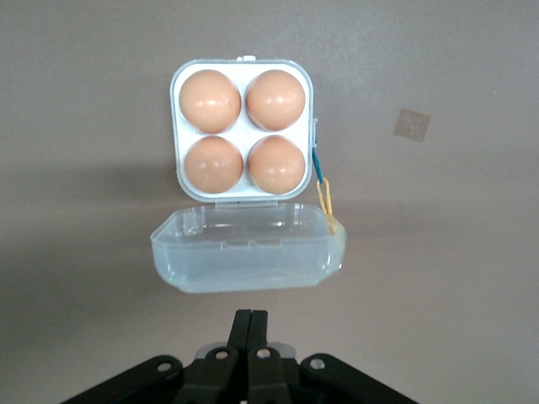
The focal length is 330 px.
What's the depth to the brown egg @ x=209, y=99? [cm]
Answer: 21.2
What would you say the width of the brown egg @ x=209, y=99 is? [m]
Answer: 0.043
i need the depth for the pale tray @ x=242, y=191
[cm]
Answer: 24.1
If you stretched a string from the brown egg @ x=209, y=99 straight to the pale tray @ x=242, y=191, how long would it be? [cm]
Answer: 6.8
